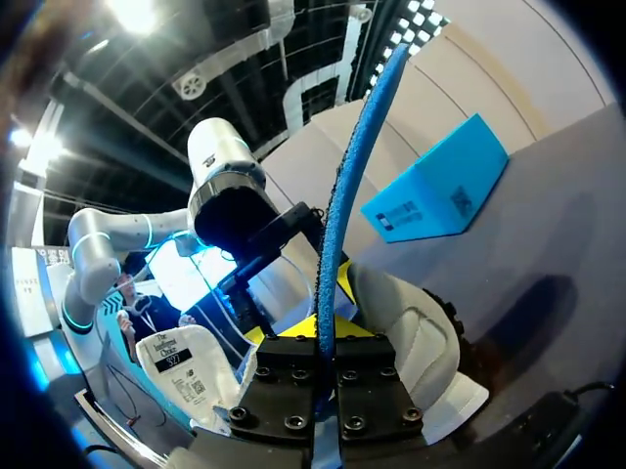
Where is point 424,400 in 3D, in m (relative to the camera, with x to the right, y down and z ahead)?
(0.054, 0.088, 0.078)

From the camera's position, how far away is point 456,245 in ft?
0.925

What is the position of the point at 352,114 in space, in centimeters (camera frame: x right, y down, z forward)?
(26.6, -131.7, 186.4)

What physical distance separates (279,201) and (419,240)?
5.429 feet

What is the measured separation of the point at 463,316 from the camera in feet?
0.524

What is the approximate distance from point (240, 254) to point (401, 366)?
0.180 m

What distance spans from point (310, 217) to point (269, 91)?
205.94 inches

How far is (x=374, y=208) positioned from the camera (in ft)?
1.786

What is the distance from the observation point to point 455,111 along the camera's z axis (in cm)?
161.6

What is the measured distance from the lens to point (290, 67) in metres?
3.391

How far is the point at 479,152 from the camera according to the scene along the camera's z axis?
0.311 m

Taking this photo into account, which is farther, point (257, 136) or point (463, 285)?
point (257, 136)

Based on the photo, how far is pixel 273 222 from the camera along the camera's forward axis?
0.644 ft

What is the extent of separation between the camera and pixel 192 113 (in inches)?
125.43

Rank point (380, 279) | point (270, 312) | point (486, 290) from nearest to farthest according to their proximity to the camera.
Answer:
point (380, 279), point (486, 290), point (270, 312)

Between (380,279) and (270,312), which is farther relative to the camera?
(270,312)

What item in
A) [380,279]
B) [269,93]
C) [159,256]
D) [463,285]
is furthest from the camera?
[269,93]

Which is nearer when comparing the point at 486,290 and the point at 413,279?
the point at 486,290

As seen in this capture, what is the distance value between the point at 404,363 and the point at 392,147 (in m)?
2.193

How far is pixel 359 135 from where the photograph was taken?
0.071 m

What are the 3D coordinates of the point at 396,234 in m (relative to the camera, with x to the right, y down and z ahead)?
(0.187, -0.014, 0.534)

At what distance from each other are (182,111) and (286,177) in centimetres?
368.4

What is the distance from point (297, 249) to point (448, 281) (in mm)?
1751
